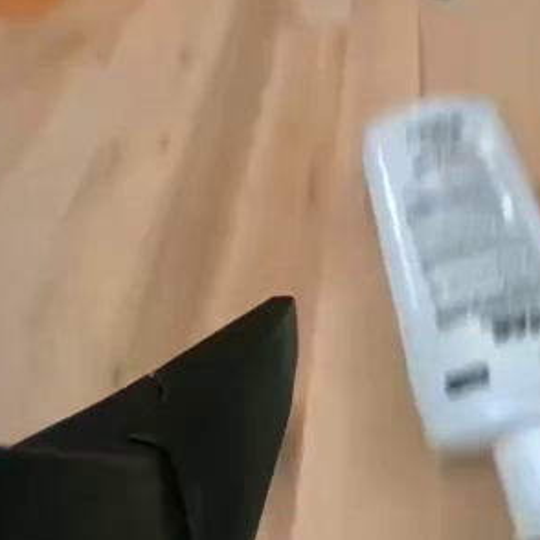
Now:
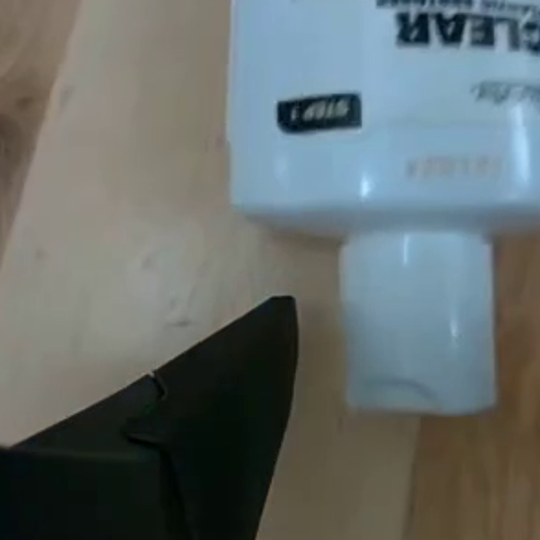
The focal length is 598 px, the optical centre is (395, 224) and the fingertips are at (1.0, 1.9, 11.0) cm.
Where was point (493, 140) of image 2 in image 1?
out of view
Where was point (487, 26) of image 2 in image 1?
[536, 320]
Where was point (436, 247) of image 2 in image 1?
out of view
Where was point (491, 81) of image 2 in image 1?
out of view
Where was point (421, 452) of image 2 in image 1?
out of view
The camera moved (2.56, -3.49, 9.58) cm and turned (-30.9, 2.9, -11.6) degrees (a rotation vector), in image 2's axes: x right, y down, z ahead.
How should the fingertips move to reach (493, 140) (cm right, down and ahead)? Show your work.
Same point in image 1: out of view, so can't triangulate
Depth by eye ~ 9.3 cm
Right of the camera = (x - centre x) * depth / focal length = (493 - 395) * 9.3 / 598 = 1.5 cm
Down from the camera = (y - centre y) * depth / focal length = (140 - 224) * 9.3 / 598 = -1.3 cm
Offset = (right, down, depth) - fingertips = (1.5, -1.3, 9.3) - (1.0, 1.9, 11.0) = (0.5, -3.2, -1.7) cm
Between the fingers? no
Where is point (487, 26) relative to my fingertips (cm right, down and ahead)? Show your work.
Same point in image 1: (536, 320)
Lens distortion: small
Corrected for the turn = (536, 320) rotated by (30.9, -2.9, 11.6) degrees = (521, 14)
Parallax in x = 521 - 487 = 34 px
Pixels from centre = 521 - 395 = 126 px
Depth = (focal length * move right - pixels from centre * move ahead) / parallax = (598 * 2.56 - 126 * 9.58) / 34 = (1530.88 - 1207.08) / 34 = 323.8 / 34 = 9.5 cm
Right of the camera = (x - centre x) * depth / focal length = (487 - 395) * 9.5 / 598 = 1.5 cm
Down from the camera = (y - centre y) * depth / focal length = (26 - 224) * 9.5 / 598 = -3.1 cm
Offset = (right, down, depth) - fingertips = (1.5, -3.1, 9.5) - (1.0, 1.9, 11.0) = (0.5, -5.0, -1.5) cm
Between the fingers? no
